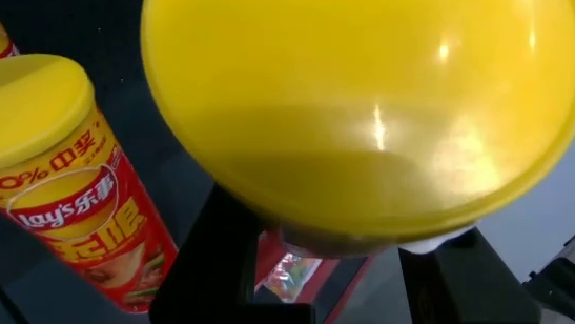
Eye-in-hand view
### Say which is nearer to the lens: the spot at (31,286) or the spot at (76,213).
the spot at (76,213)

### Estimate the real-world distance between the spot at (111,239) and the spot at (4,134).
75 mm

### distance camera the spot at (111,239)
181 mm

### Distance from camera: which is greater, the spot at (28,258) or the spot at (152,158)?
the spot at (152,158)

